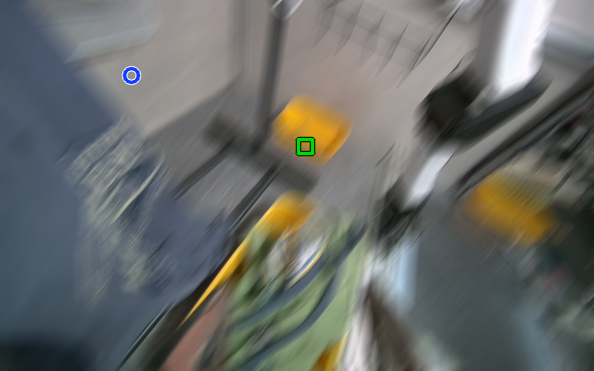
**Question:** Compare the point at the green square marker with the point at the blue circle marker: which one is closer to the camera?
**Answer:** the point at the blue circle marker

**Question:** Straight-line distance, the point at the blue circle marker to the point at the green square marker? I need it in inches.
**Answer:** about 20.7 in

